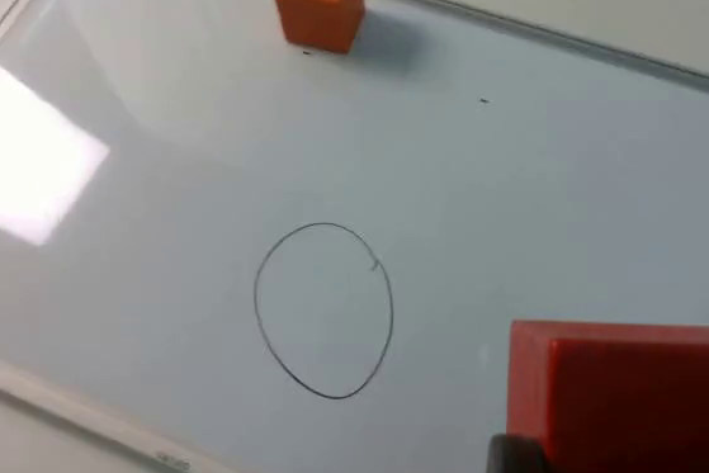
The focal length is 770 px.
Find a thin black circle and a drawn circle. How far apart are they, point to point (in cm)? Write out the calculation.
Thin black circle: at (312, 225), depth ≈ 51.8 cm
Drawn circle: at (324, 274), depth ≈ 50.4 cm
Gap in the image plane ≈ 3.5 cm
Depth gap = 51.8 − 50.4 = 1.4 cm
Total distance = √(gap in the image plane² + depth gap²) = √(3.5² + 1.4²) = 3.8 cm
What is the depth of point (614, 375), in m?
0.107
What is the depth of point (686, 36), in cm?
57.7
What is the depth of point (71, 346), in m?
0.495
